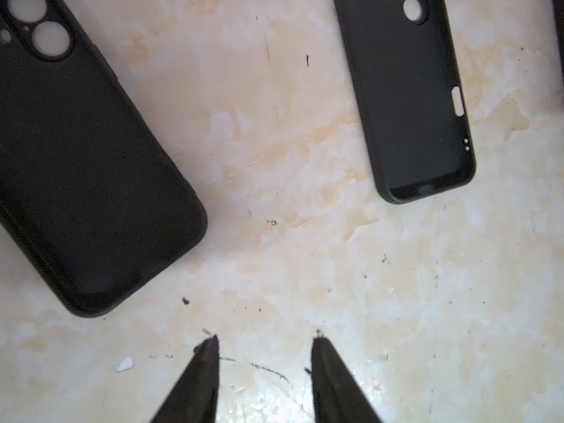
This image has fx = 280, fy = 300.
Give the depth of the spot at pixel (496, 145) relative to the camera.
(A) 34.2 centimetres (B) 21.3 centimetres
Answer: (B)
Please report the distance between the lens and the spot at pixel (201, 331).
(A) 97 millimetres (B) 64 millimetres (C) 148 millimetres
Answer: (C)
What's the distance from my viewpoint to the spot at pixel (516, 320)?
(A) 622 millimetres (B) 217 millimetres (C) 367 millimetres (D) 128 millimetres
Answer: (B)
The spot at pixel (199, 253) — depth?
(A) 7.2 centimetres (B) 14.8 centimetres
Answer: (B)
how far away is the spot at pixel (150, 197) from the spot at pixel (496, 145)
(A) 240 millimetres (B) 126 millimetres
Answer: (A)
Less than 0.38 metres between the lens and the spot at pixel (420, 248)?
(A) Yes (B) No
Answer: (A)
